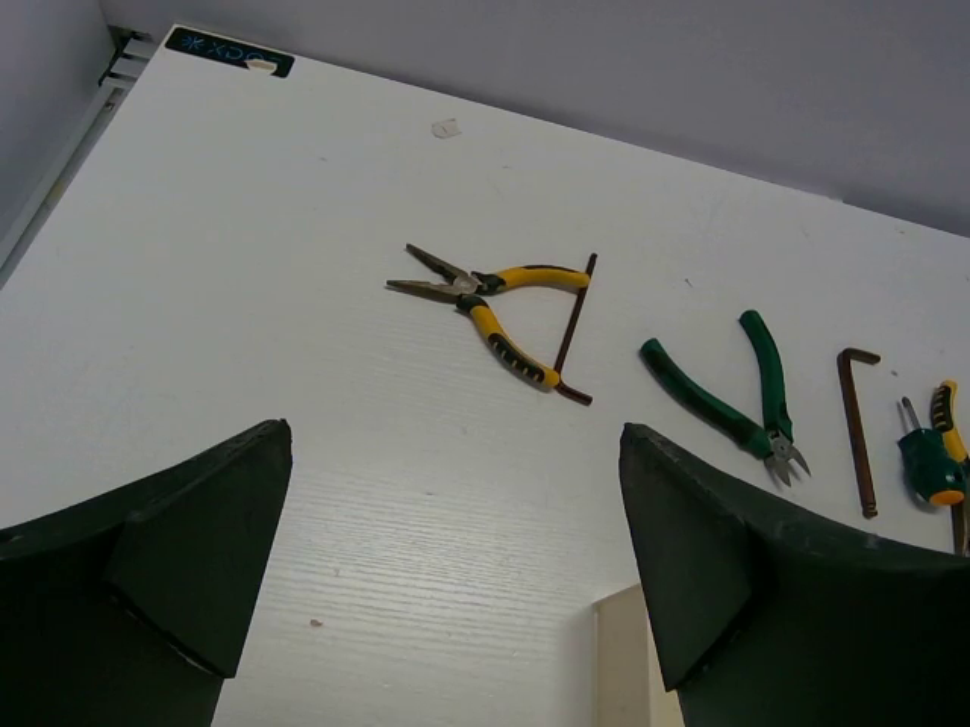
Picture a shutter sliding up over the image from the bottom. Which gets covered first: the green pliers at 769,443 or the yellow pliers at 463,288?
The green pliers

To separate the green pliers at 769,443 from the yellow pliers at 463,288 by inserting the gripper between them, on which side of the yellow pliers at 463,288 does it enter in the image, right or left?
Right

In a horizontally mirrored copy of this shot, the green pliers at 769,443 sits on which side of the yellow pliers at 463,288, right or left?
Left

